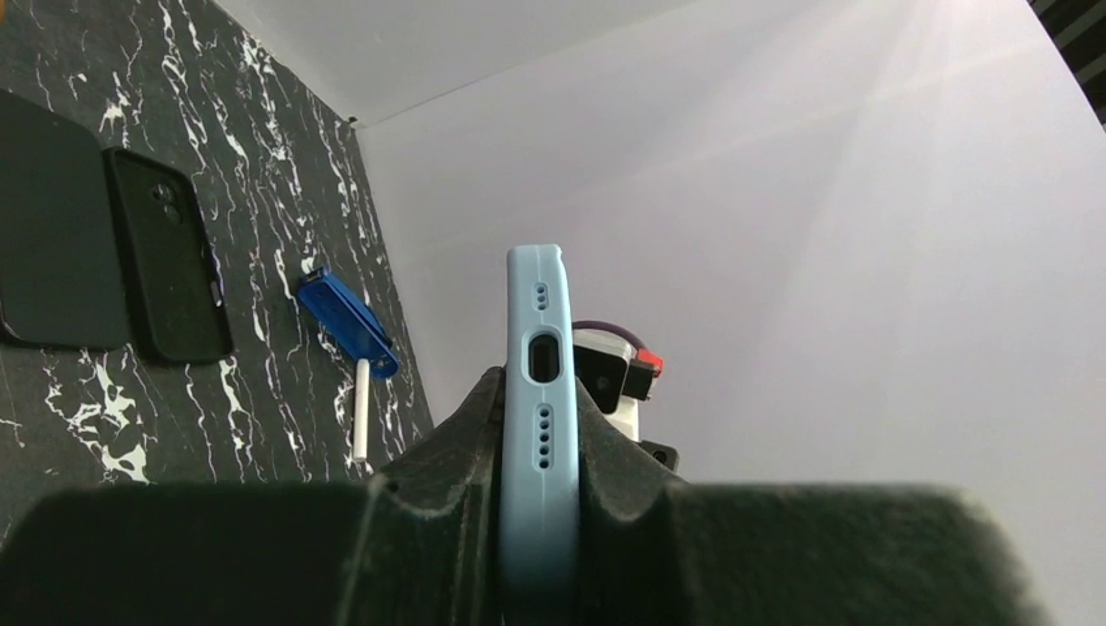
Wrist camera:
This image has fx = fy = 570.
- Any idea how wide the blue case @ (347, 318) is in mm?
= 51
- Report the depth value at the black phone @ (171, 268). In mm, please.
= 395
- If I'm looking through this camera, how far away is the blue case @ (347, 318) in mm?
= 593
